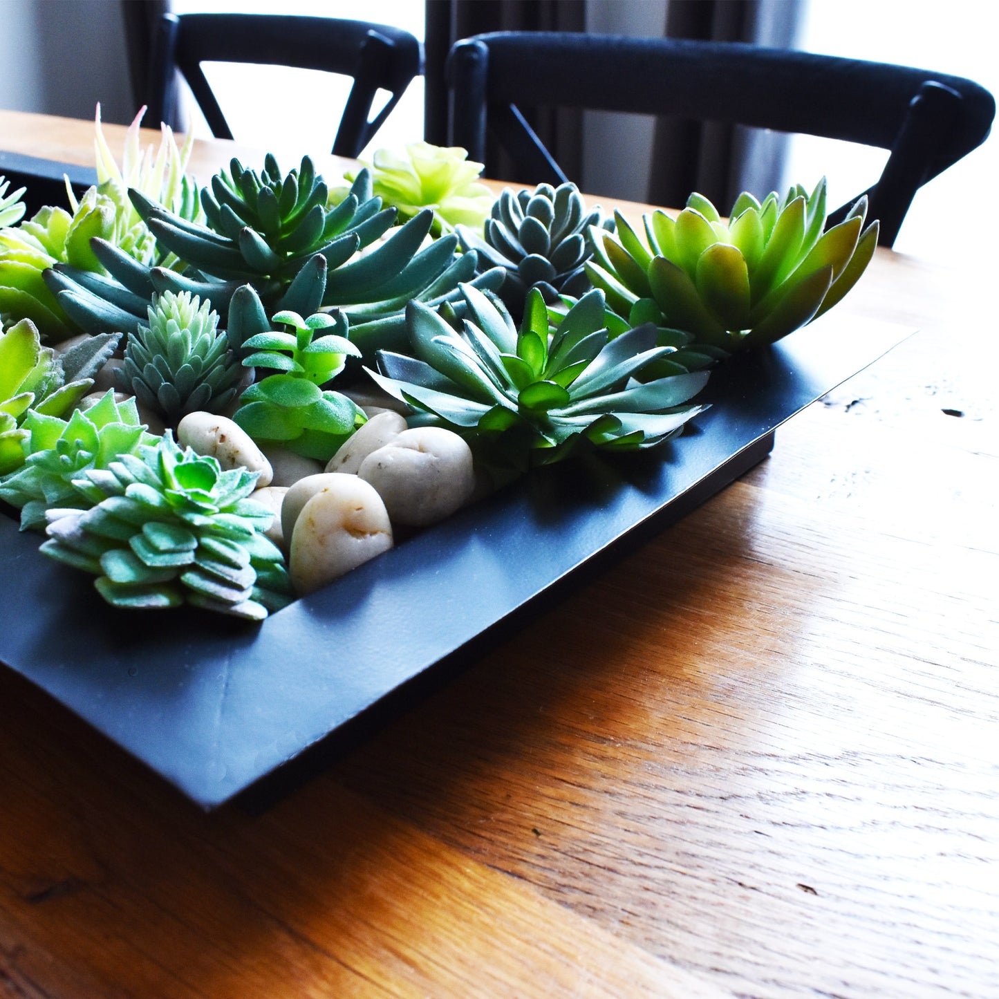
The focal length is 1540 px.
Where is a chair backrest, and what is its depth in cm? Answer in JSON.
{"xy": [283, 48], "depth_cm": 220.6}
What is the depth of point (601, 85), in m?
1.89
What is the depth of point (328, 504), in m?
0.77
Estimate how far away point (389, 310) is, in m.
0.94
